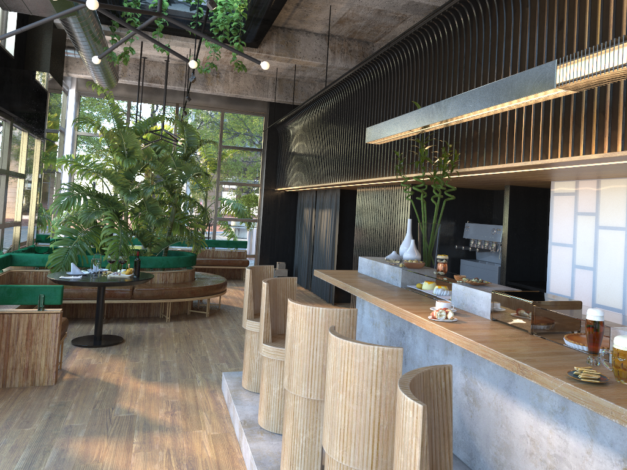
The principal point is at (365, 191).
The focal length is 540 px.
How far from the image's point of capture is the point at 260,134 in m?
12.6

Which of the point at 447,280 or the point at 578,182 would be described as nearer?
the point at 447,280

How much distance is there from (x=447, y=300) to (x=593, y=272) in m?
1.69

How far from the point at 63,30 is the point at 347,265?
5832 millimetres

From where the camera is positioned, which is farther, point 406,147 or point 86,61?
point 86,61

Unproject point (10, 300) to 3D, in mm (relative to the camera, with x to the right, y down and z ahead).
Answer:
(-2996, 924, 4594)

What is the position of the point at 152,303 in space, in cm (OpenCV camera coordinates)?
(-300, 158, 765)

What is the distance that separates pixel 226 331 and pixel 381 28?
4916 mm

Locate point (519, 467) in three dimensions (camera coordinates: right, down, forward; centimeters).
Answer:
(80, 143, 281)

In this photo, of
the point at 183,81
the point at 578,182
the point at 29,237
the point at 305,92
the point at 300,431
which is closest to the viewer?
the point at 300,431

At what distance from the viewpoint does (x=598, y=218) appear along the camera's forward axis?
459 centimetres

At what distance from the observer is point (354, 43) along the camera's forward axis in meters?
8.88

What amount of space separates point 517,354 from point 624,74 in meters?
1.34

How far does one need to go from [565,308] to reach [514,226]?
3.39 metres

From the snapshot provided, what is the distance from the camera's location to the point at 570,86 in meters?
2.72

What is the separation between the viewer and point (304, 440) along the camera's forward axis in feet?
9.44

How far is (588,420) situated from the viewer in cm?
240

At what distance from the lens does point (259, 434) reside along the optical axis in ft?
11.6

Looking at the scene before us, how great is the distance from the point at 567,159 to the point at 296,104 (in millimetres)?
9785

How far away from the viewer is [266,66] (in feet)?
12.7

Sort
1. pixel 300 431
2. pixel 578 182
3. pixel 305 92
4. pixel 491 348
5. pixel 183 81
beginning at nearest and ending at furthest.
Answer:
pixel 491 348 → pixel 300 431 → pixel 578 182 → pixel 183 81 → pixel 305 92

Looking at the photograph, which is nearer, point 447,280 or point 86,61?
point 447,280

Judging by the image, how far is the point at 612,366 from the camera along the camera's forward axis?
2039 mm
